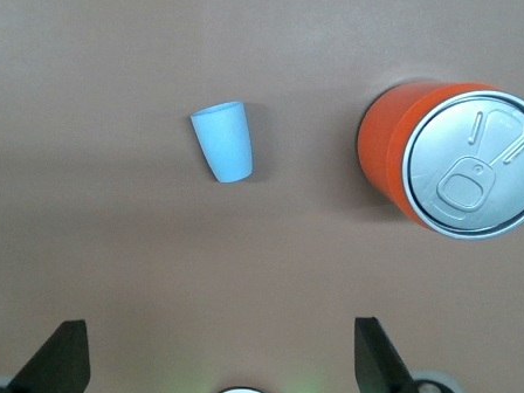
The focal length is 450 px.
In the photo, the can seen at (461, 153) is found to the right of the gripper.
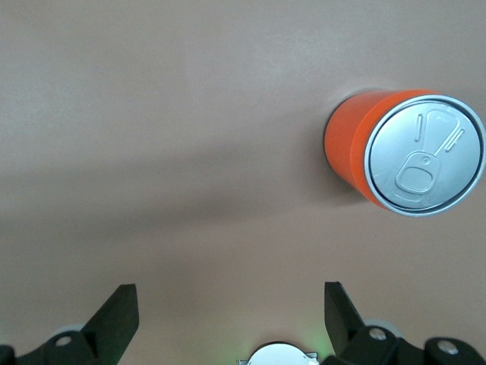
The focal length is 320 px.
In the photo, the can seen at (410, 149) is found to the right of the gripper.
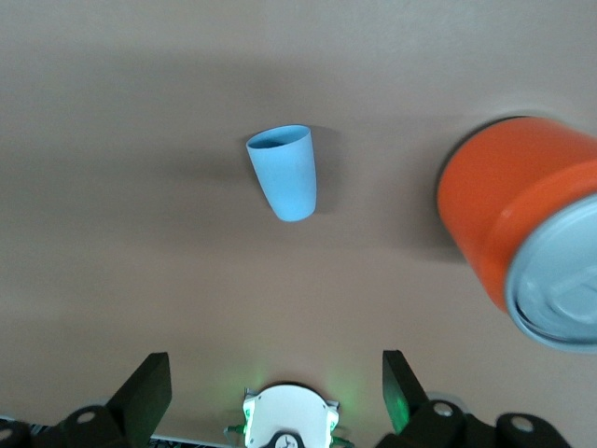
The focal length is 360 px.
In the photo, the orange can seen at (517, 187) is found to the right of the gripper.
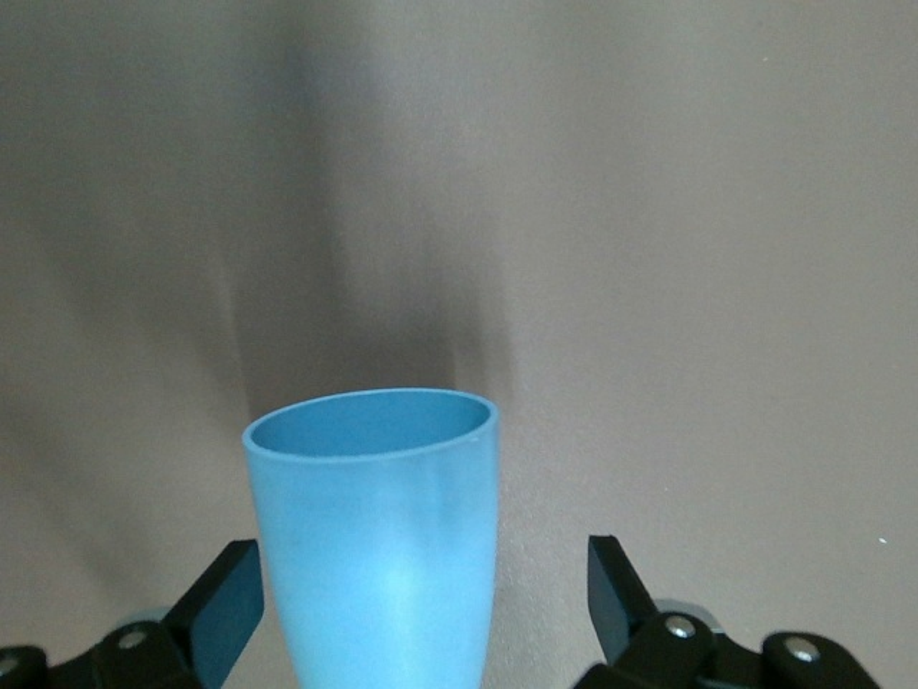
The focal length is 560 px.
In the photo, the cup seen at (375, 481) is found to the left of the gripper.
